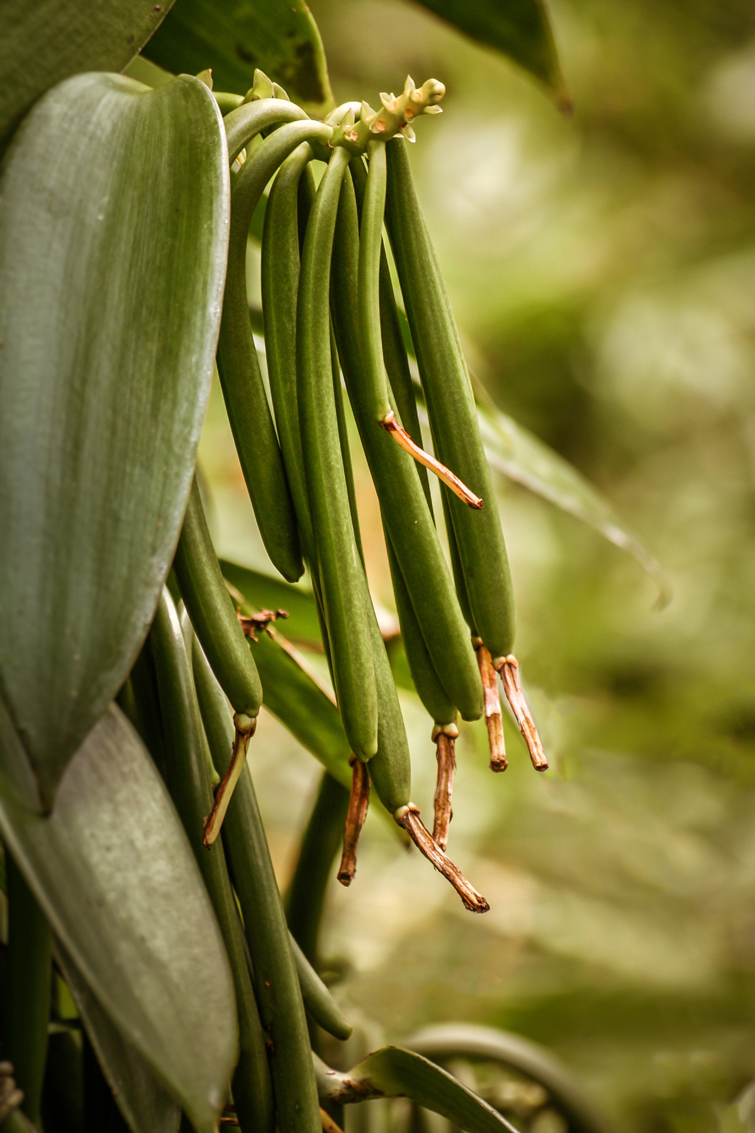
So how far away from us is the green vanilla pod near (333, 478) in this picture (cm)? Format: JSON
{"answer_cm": 29.0}
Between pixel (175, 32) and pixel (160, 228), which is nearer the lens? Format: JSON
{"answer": "pixel (160, 228)"}
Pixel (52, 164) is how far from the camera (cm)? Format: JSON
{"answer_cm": 26.7}
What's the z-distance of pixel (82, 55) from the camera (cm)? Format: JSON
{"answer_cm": 29.0}
